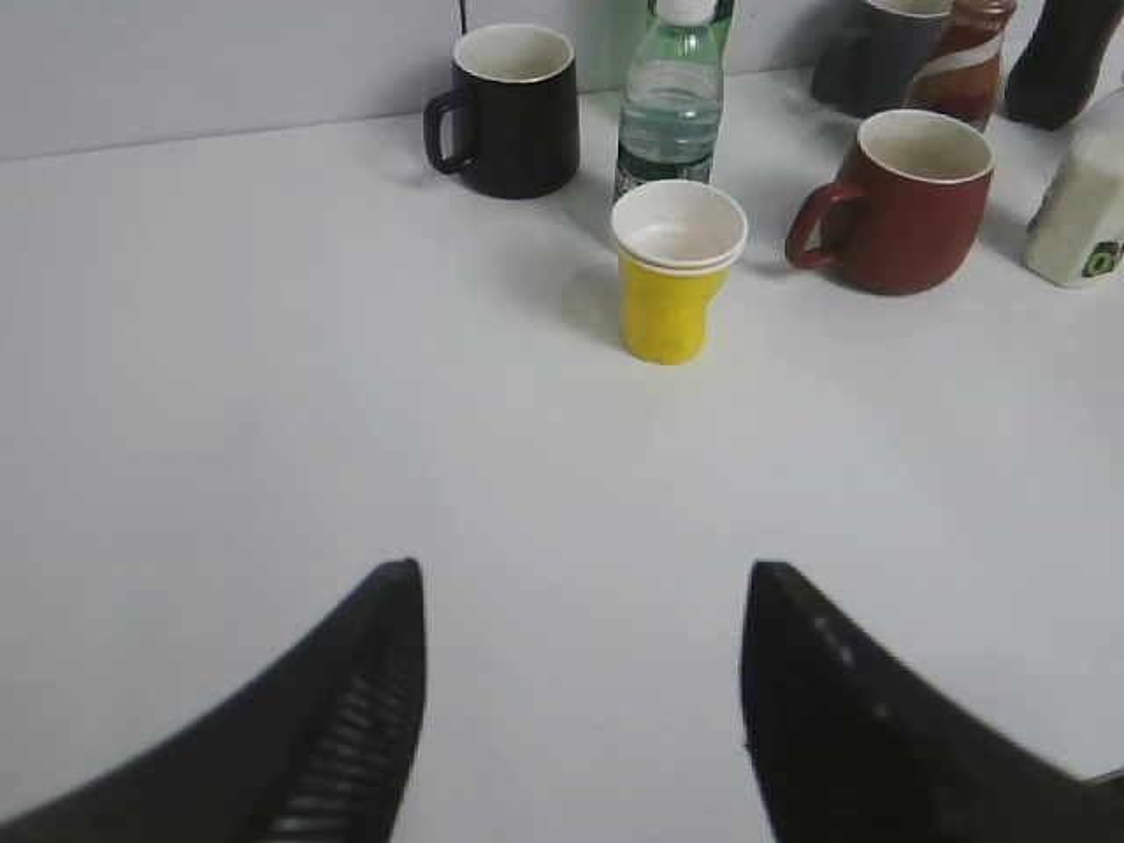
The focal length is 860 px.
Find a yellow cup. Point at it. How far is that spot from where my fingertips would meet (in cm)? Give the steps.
Where the fingertips would meet: at (581, 647), depth ≈ 12.0 cm
Yellow cup: at (670, 223), depth ≈ 48.6 cm
Forward = object depth - fingertip depth = 48.6 - 12.0 = 36.6 cm
Right of the fingertips ≈ 5.8 cm
Down from the fingertips ≈ -13.0 cm
Total distance = sqrt(forward^2 + right^2 + down^2) = sqrt(36.6^2 + 5.8^2 + (-13.0)^2) = 39.3 cm
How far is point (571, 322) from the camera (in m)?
0.515
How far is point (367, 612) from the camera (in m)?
0.100
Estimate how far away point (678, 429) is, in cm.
45.7
